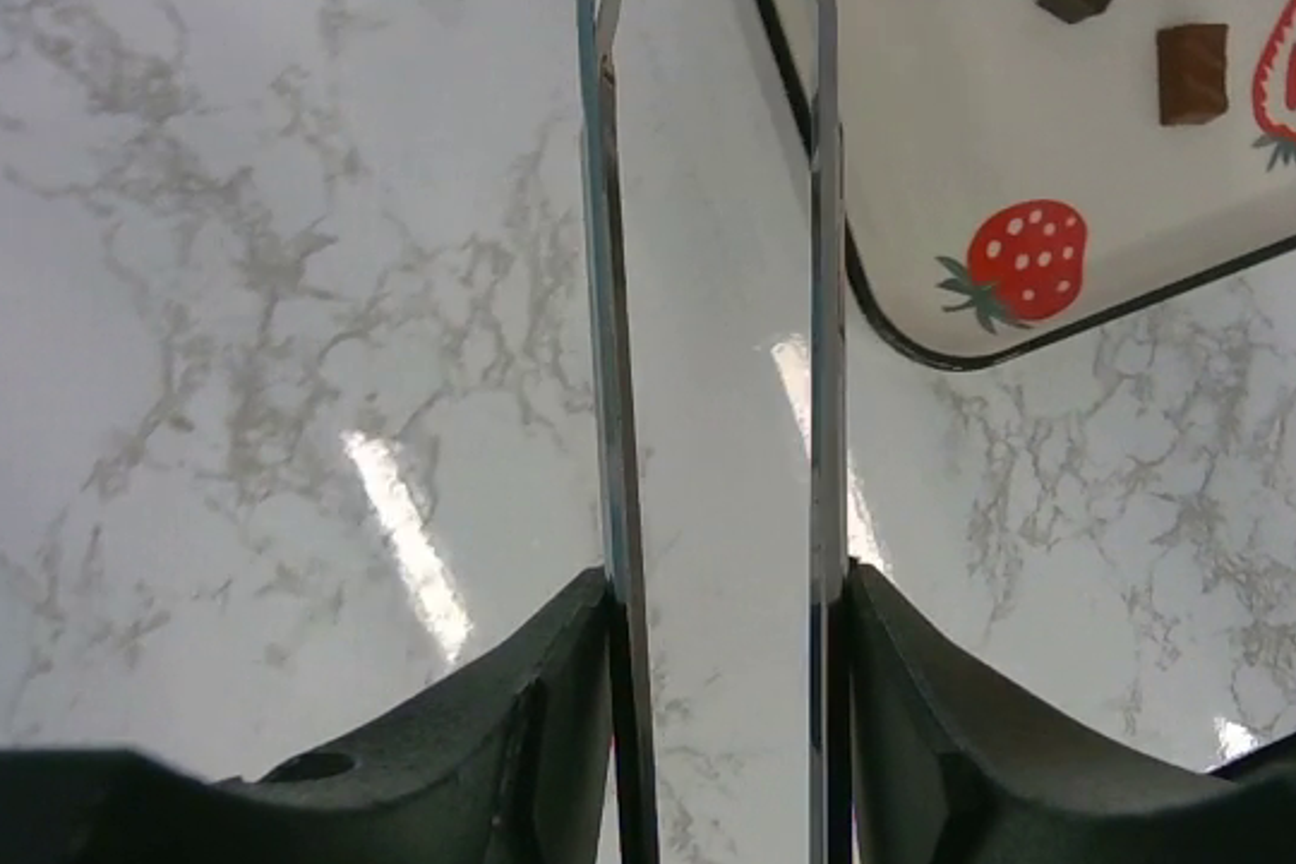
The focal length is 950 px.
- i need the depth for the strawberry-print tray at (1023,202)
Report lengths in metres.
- ~0.359 m
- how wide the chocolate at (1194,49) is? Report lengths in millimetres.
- ~23 mm
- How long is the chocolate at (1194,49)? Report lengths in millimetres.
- ~35 mm
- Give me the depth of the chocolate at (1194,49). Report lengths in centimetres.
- ~34.7 cm
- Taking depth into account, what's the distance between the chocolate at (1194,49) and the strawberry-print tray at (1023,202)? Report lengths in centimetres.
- ~8.2 cm
